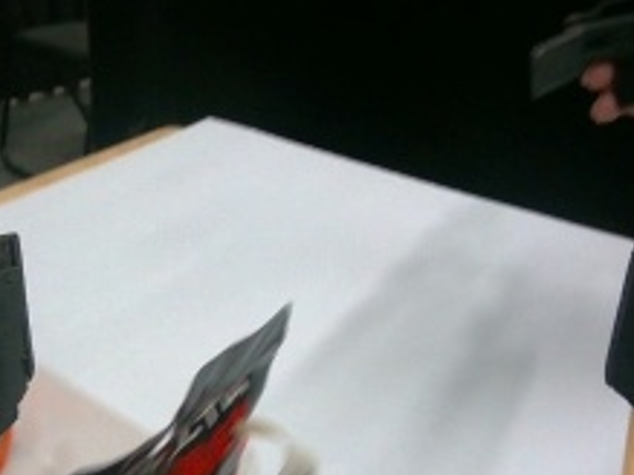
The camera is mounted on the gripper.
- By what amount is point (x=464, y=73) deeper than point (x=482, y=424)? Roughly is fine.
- 3 ft
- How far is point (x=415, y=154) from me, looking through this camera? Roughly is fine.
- 4 ft
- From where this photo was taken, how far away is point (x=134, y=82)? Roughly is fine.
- 5 ft
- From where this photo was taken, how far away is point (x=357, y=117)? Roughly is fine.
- 5 ft
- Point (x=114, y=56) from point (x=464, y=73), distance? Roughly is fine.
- 3 ft
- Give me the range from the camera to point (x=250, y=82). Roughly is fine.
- 5 ft
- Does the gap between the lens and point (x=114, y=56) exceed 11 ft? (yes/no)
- No
